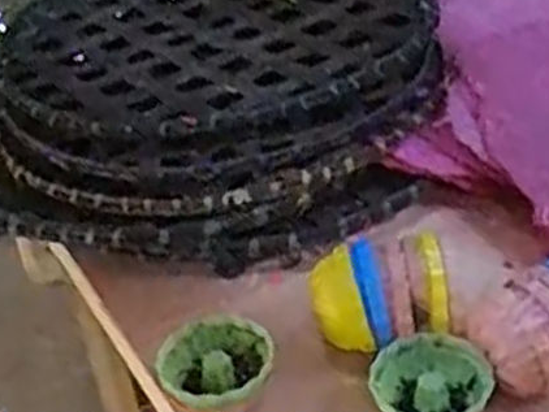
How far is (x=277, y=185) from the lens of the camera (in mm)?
639

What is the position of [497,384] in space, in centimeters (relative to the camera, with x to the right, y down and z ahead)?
(11.4, 9.1, 50.9)

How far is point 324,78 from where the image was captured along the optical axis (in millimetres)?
713

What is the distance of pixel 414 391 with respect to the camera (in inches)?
20.63

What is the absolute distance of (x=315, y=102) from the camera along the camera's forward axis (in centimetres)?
68.8

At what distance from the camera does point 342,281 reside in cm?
53.8

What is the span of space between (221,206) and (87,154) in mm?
109

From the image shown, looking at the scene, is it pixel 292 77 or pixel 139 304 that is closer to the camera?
pixel 139 304

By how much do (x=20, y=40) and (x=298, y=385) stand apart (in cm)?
41.1

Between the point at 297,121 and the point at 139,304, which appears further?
the point at 297,121

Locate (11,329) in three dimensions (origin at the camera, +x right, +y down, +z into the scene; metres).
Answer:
(-0.296, 0.139, 1.123)

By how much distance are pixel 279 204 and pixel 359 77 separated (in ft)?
0.43

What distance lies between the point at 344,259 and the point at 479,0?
1.305ft

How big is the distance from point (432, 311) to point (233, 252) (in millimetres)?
143

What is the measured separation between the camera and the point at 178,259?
62.4 cm

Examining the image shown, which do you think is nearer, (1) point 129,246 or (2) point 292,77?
(1) point 129,246

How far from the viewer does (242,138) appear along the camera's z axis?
668mm

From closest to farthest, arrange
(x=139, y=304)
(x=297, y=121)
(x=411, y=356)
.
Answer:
(x=411, y=356)
(x=139, y=304)
(x=297, y=121)

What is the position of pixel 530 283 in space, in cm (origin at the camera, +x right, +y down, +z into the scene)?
(13.1, 4.0, 51.1)

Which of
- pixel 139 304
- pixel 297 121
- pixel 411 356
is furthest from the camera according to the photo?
pixel 297 121

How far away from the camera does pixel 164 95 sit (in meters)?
0.71

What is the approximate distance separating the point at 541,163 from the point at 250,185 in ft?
0.61

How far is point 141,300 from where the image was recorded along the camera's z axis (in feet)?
2.02
